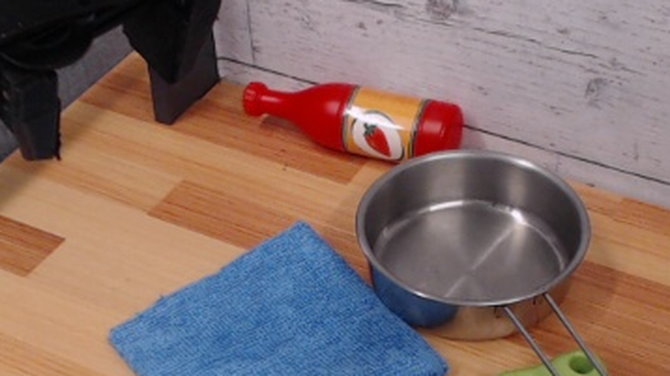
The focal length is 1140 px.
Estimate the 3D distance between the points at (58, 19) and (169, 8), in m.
0.06
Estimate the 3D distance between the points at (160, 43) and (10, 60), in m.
0.08
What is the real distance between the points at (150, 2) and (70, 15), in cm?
4.3
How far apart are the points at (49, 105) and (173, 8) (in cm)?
6.0
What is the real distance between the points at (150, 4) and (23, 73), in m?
0.05
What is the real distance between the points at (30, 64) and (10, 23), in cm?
1.5
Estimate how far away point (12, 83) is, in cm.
31.7
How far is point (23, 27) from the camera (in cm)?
30.8
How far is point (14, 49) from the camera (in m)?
0.32
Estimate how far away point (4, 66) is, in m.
0.32
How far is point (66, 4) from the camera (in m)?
0.31
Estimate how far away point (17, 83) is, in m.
0.32
